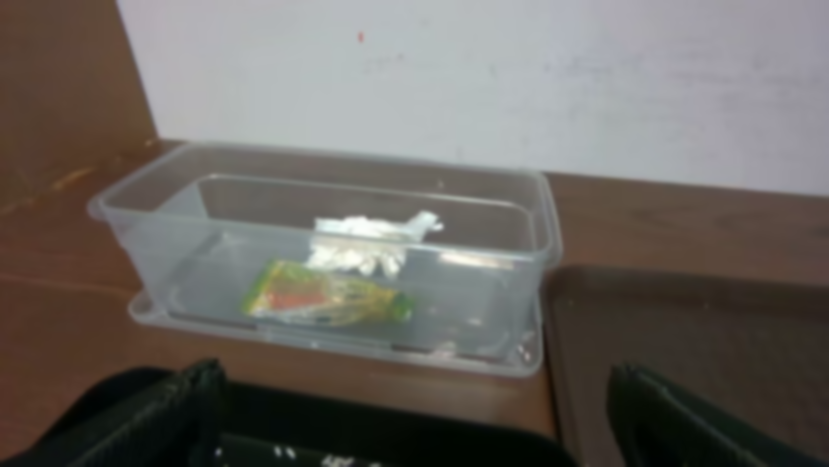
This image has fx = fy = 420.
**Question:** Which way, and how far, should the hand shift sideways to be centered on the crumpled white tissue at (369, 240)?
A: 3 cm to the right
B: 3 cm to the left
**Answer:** B

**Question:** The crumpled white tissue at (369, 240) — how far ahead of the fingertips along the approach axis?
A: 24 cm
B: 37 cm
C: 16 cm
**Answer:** C

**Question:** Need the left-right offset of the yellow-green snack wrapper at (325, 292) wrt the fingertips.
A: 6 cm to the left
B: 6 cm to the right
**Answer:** A

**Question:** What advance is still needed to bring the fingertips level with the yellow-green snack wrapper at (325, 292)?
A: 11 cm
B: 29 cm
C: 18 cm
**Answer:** C

